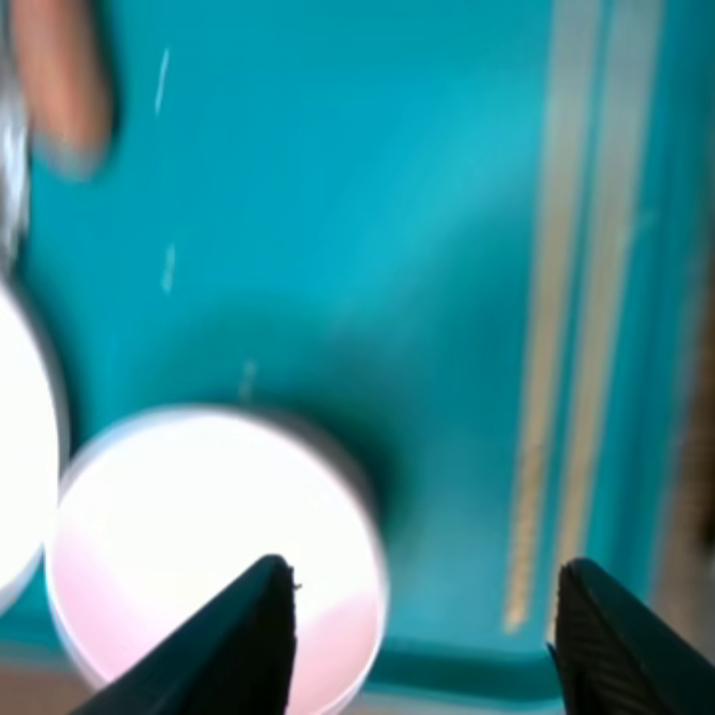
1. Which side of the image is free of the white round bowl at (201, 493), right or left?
right
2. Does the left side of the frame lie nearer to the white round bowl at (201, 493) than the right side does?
yes
